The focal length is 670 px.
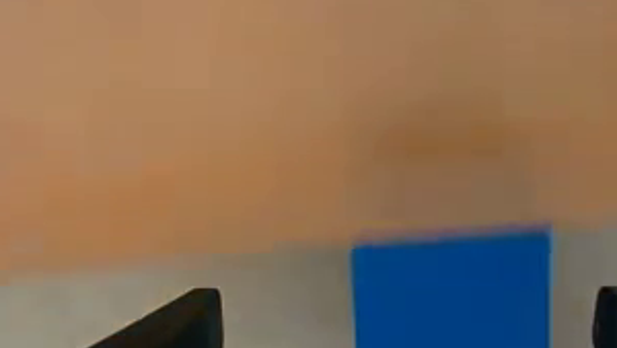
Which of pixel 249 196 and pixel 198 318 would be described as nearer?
pixel 198 318

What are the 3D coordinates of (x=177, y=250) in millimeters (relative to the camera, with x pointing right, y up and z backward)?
(-28, -17, -147)

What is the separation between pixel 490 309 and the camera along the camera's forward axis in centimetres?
11.2

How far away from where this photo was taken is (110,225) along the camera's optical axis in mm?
148

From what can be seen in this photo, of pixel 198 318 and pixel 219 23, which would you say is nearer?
pixel 198 318

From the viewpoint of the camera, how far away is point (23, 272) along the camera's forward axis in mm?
152

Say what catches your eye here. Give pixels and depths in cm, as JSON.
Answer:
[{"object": "blue brick", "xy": [453, 346], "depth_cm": 11.3}]

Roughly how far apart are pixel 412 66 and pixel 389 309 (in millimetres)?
51

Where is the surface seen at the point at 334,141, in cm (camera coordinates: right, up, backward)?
(0.6, 0.7, -13.9)

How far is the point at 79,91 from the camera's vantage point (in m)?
0.144

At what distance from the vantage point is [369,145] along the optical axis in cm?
13.9

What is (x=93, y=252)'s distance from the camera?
14.9 centimetres

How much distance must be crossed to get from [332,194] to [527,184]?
4.1 cm

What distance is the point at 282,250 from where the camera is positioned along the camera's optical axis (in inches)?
5.67

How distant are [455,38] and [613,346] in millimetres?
67

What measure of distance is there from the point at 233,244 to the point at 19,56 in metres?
0.060

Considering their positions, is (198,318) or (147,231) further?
(147,231)

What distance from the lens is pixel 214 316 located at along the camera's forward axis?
10.2 centimetres
